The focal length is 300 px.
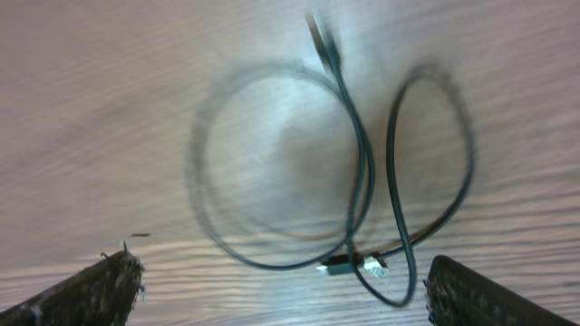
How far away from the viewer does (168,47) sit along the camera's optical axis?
21.9 centimetres

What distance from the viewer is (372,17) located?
186mm

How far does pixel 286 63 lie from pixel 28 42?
0.223m

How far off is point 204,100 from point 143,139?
2.53 inches

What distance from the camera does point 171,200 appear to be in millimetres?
247

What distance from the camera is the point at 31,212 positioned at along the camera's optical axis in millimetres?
285

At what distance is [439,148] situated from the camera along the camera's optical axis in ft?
0.633

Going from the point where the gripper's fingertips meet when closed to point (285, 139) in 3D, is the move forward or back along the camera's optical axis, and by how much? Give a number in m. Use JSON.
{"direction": "forward", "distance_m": 0.120}

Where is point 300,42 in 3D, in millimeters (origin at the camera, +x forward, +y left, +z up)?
(198, -9, 81)

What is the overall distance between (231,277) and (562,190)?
0.244 m

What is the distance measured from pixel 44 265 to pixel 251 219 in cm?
23.5

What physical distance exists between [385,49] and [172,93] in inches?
6.20

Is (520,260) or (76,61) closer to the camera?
(520,260)

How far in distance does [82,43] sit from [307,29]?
182 mm

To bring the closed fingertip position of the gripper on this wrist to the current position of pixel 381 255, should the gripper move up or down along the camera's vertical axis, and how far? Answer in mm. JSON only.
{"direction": "down", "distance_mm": 35}

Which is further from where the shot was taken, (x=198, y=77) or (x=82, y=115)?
(x=82, y=115)

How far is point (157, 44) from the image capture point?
22.1cm

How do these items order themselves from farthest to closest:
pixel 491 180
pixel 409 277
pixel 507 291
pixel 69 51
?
pixel 69 51 > pixel 409 277 > pixel 491 180 > pixel 507 291

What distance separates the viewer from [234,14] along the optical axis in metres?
0.204

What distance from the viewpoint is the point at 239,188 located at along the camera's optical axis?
0.231 meters

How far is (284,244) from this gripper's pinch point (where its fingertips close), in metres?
0.141

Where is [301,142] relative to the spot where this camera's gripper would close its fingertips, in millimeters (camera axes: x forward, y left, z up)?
(118, -10, 49)

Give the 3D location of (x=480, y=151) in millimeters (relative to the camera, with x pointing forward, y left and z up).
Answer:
(188, -125, 6)

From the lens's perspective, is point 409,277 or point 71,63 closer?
point 409,277

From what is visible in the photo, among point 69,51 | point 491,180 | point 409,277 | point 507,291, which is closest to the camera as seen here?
point 507,291

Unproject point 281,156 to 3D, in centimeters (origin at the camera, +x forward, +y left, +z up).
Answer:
(21.8, 0.5, 0.4)

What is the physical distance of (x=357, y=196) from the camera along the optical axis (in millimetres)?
212
